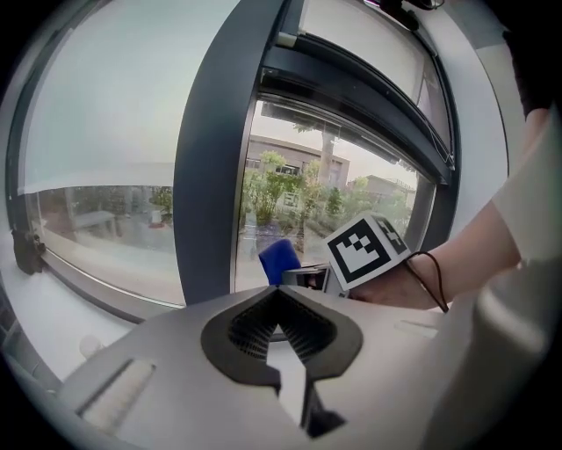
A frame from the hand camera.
Depth reading at the point at (396, 193)?
Answer: 43.8 centimetres
Depth of the point at (212, 144) from the viewer?
Answer: 13.3 centimetres
Compute the depth of the point at (351, 330) in camera coordinates.
Answer: 4.7 centimetres
Could you work out the distance between the point at (212, 210) and the point at (215, 269)?
Answer: 8.8 centimetres
How far off is the point at (212, 210) from whoever took this picture?
Answer: 15.7 centimetres
